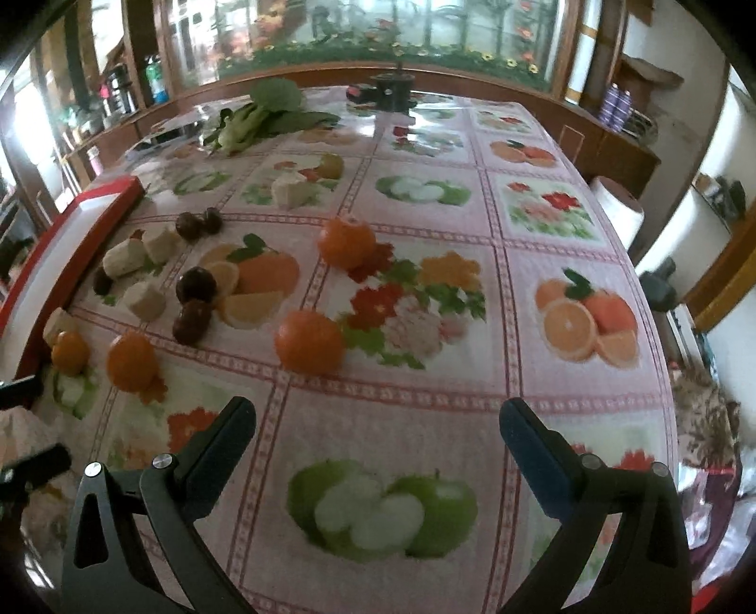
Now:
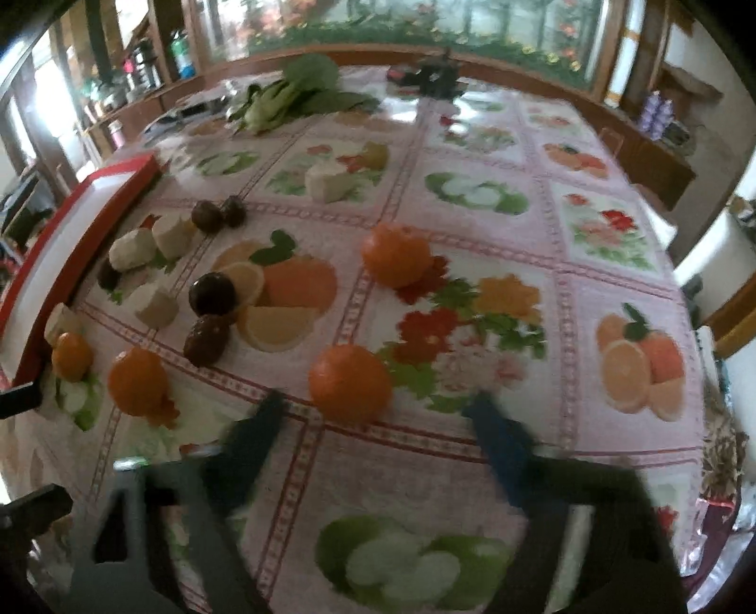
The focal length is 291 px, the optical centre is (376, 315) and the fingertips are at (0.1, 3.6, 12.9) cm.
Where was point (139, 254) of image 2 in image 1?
[130, 261]
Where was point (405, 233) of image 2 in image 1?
[351, 224]
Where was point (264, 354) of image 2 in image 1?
[239, 331]
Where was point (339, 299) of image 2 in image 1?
[301, 283]
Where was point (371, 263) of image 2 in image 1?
[326, 252]
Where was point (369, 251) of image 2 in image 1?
[322, 242]
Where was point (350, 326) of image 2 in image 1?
[310, 303]
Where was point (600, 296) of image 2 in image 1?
[540, 264]
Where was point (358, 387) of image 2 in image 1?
[316, 349]
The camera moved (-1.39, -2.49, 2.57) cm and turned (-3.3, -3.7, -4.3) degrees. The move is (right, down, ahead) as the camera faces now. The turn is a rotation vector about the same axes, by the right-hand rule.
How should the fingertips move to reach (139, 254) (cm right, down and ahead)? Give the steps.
Same point in image 1: (130, 261)
Lens distortion: too large to triangulate
Estimated depth: about 15.4 cm
Right of the camera: about -17.0 cm
Down from the camera: about -4.3 cm
Offset = (right, down, depth) - fingertips = (-17.0, -4.3, 15.4) - (0.1, 3.6, 12.9) = (-17.1, -7.9, 2.5) cm
Is that point where the fingertips would close? no
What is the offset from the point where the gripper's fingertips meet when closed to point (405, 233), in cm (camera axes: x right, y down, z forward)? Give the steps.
Same point in image 1: (351, 224)
Lens distortion: too large to triangulate
Estimated depth: about 13.9 cm
Right of the camera = (x - centre x) * depth / focal length = (405 - 376) * 13.9 / 291 = 1.4 cm
Down from the camera = (y - centre y) * depth / focal length = (233 - 315) * 13.9 / 291 = -3.9 cm
Offset = (right, down, depth) - fingertips = (1.4, -3.9, 13.9) - (0.1, 3.6, 12.9) = (1.3, -7.5, 1.0) cm
Is that point where the fingertips would close? no
